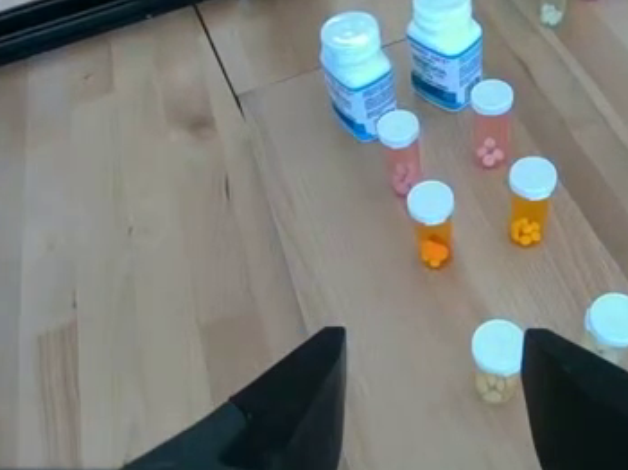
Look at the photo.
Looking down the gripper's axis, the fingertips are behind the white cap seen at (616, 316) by 0.16 meters.
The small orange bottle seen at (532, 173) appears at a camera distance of 0.33 meters.
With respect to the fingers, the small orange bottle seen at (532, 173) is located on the right.
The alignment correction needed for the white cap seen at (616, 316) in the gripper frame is 0.10 meters right and 0.07 meters down.
